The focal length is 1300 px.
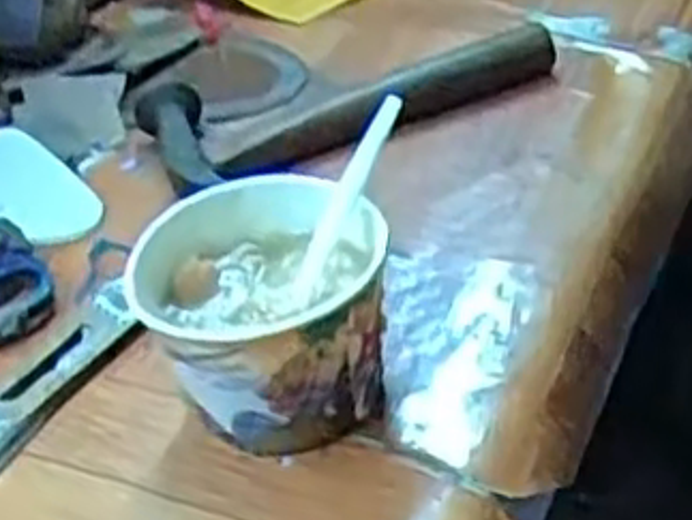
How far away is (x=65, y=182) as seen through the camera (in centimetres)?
68.8

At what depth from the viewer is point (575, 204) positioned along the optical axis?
0.613 metres

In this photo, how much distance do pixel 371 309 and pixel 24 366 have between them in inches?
7.40

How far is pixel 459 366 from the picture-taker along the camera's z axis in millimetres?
541

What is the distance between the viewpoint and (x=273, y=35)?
0.769 metres

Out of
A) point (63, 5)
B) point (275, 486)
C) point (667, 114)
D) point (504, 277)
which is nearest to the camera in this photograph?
point (275, 486)

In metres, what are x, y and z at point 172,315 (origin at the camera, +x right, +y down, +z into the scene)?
(-0.068, 0.022, 0.514)

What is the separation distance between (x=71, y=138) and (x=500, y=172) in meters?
0.250

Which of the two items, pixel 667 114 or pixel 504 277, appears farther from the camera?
pixel 667 114

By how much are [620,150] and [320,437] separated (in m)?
0.232

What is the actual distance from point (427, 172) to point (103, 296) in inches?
6.68

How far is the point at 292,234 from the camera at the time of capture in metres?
0.549

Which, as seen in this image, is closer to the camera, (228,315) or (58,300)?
(228,315)

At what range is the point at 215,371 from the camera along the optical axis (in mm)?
490

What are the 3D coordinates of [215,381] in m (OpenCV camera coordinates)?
(-0.050, 0.046, 0.495)

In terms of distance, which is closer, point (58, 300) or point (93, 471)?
point (93, 471)

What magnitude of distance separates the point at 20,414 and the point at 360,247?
0.161 meters

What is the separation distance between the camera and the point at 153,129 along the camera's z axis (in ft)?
2.327

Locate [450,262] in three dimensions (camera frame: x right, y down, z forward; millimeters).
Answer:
(48, 1, 596)

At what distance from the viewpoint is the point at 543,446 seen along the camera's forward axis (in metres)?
0.515

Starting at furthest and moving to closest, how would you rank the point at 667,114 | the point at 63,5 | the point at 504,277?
the point at 63,5
the point at 667,114
the point at 504,277

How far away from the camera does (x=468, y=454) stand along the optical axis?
1.652 feet

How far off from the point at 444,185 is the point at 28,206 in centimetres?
21.7
